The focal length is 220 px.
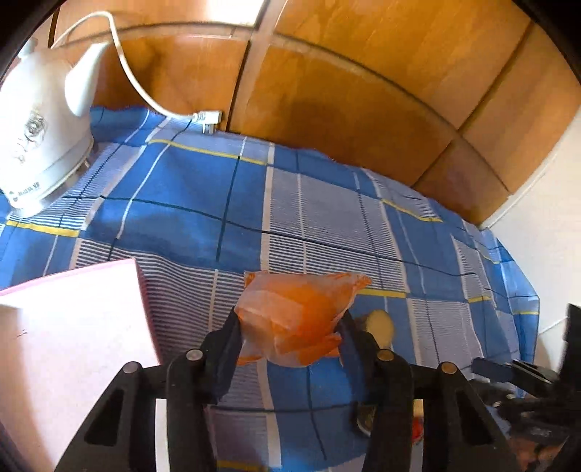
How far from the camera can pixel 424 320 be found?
0.735 ft

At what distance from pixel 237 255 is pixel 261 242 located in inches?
1.11

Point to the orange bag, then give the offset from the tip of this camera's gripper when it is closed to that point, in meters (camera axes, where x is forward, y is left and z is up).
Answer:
[296, 320], offset (-0.037, -0.004, 0.006)

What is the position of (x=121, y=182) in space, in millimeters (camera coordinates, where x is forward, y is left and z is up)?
(175, 174, 74)

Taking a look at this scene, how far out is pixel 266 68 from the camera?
22.3 cm

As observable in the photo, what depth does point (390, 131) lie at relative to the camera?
0.307m

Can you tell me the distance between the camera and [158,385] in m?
0.061

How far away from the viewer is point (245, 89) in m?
0.249

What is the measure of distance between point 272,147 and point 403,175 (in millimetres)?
272

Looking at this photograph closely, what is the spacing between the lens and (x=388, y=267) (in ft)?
0.808

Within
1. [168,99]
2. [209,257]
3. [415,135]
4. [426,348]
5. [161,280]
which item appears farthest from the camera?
[415,135]

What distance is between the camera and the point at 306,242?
22.0 cm

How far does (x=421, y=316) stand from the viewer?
0.740 feet

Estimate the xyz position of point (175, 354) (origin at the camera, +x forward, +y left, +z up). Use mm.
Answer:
(122, 74, -66)

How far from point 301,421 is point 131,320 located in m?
0.135

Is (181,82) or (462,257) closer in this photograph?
(181,82)

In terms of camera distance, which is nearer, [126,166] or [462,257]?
[126,166]

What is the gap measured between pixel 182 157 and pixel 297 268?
18.1 cm
